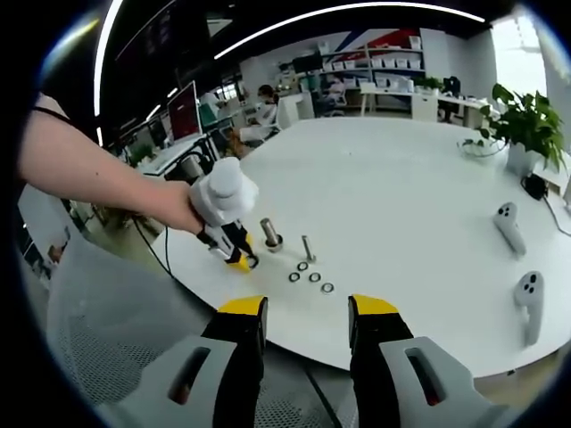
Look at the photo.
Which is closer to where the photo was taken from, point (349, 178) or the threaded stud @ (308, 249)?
The threaded stud @ (308, 249), it seems.
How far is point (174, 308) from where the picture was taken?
That's 28.9 centimetres.
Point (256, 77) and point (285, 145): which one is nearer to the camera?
It's point (285, 145).
